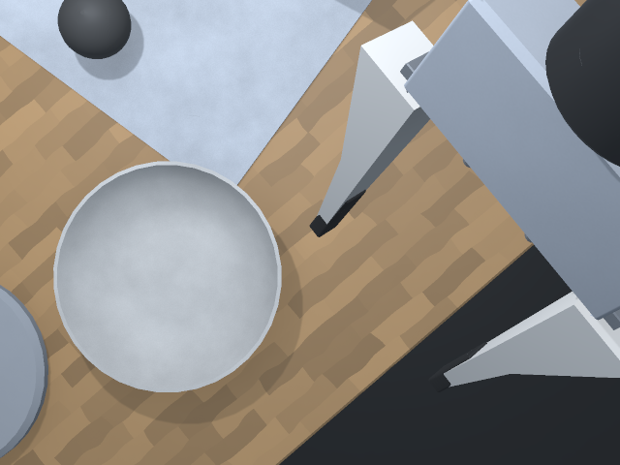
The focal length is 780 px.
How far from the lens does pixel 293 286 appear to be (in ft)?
2.099

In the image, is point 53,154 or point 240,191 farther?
point 53,154

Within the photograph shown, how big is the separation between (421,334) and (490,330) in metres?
0.743

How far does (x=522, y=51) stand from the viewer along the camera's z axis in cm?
23.5

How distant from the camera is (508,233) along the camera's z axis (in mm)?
630

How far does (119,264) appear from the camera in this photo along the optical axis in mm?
645

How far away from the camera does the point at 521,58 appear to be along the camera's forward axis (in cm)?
23.5

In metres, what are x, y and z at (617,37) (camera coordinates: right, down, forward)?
(0.080, -0.051, 0.202)

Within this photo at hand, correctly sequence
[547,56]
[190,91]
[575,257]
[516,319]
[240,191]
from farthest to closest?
[516,319], [190,91], [240,191], [575,257], [547,56]

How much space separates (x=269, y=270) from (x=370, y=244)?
0.087m

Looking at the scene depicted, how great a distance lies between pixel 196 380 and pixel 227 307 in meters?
0.065

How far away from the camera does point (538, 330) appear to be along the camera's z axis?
29.4 centimetres

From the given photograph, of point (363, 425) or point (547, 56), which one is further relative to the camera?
point (363, 425)

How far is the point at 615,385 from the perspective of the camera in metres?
1.324

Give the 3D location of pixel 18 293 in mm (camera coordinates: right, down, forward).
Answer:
(-245, 51, 654)

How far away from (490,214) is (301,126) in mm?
170

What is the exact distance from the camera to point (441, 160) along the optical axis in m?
0.634
